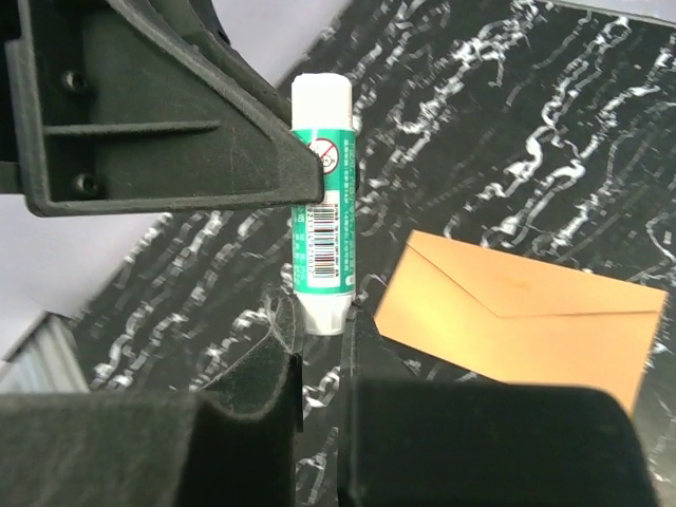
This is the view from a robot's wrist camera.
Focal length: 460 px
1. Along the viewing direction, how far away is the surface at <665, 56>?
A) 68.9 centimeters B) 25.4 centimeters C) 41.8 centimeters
C)
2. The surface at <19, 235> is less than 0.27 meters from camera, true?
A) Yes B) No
B)
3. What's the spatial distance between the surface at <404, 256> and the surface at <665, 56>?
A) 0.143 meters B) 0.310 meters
B)
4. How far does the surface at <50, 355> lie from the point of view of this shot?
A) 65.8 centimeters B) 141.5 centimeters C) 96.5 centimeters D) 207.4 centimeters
A)
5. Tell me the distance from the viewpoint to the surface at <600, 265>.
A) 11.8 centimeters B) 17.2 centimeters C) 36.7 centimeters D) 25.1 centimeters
C)
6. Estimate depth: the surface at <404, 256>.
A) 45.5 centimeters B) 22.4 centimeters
A)
